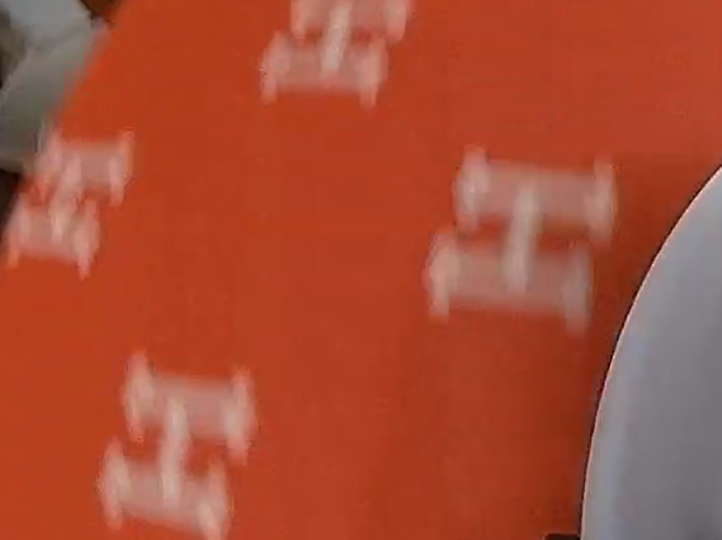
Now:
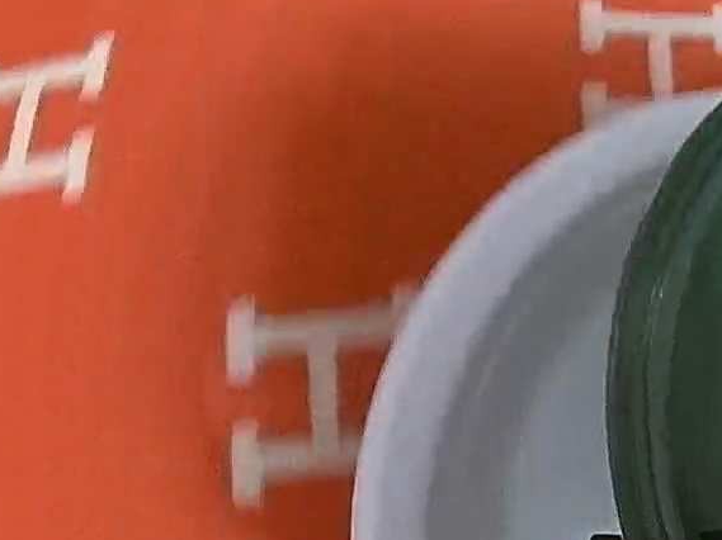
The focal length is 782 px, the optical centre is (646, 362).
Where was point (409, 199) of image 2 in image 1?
out of view
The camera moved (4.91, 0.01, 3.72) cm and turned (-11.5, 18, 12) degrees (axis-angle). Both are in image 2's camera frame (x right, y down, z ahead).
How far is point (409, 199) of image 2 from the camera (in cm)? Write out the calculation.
Match in image 1: out of view, so can't triangulate
Depth ~ 17.6 cm
